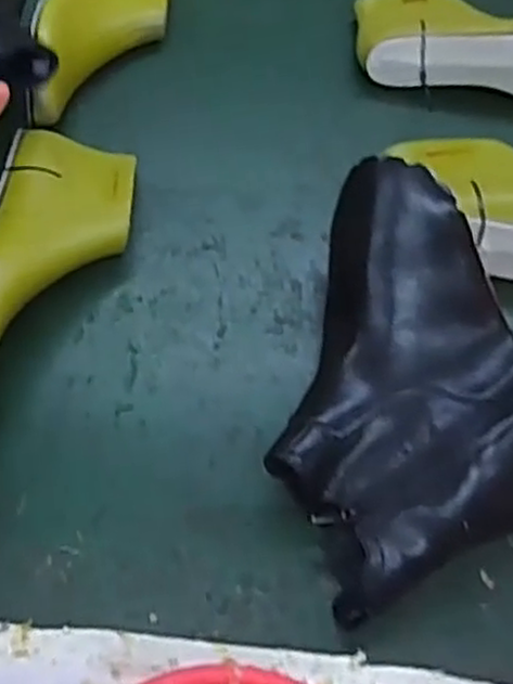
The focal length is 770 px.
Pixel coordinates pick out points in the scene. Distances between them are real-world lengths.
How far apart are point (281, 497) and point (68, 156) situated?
0.317 metres

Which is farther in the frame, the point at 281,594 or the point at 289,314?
the point at 289,314

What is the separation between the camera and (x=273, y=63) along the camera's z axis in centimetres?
75.4

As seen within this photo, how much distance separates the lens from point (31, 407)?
1.855 ft

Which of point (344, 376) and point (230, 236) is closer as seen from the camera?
point (344, 376)

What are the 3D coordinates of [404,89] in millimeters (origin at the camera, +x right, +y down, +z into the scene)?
(141, -241, 727)

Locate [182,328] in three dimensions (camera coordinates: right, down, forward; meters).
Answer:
(-0.059, -0.011, 0.610)

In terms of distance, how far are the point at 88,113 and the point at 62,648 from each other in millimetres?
457

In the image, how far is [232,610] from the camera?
52.1cm

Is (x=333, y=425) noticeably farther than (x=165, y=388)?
No

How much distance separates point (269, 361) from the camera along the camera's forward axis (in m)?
0.604

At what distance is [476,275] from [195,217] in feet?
0.770

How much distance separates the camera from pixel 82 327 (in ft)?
1.955

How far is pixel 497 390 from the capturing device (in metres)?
0.533

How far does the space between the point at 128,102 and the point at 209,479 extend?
1.229ft

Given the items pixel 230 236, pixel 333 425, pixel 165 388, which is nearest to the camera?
pixel 333 425

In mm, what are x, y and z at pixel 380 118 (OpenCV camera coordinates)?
(115, -208, 712)

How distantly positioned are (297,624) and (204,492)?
0.319 ft

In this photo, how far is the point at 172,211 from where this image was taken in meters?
0.656

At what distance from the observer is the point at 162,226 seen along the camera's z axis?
2.131ft

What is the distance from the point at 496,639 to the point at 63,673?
0.833ft

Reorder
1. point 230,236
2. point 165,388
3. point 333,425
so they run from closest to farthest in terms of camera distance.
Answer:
1. point 333,425
2. point 165,388
3. point 230,236

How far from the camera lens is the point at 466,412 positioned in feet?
1.733
